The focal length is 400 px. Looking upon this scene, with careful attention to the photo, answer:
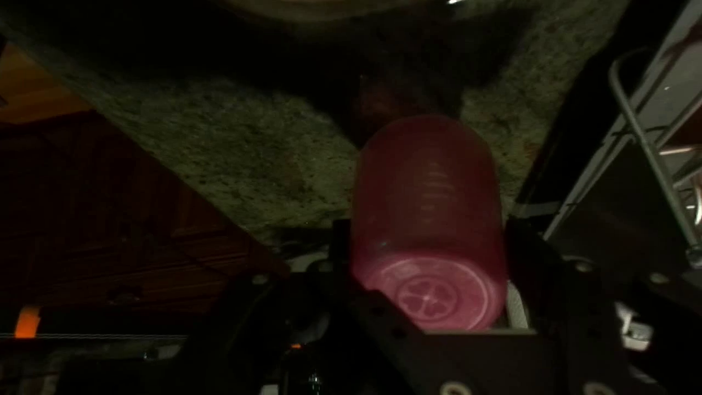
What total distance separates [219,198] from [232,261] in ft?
2.52

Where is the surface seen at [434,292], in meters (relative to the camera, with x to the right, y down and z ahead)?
(0.030, 0.035, 0.148)

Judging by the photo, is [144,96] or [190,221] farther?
[190,221]

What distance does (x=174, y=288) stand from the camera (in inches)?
41.84

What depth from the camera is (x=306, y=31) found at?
0.20 m

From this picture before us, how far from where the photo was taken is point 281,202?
34.9 centimetres

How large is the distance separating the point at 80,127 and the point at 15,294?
2.086 ft

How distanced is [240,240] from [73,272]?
522 millimetres

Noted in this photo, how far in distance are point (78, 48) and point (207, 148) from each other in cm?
9.3

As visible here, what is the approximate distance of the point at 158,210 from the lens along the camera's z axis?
47.40 inches

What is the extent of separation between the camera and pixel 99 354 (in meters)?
1.07

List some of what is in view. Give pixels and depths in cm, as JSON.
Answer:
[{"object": "cup", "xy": [428, 191], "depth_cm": 15.7}]

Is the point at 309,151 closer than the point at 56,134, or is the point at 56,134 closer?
the point at 309,151

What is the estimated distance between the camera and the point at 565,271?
12.1 cm

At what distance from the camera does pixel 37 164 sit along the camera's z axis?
4.811ft

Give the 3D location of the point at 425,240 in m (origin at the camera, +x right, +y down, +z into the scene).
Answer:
(0.025, 0.015, 0.142)

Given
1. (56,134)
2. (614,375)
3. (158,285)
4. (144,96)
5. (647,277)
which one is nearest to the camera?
(614,375)

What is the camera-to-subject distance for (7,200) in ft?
4.53
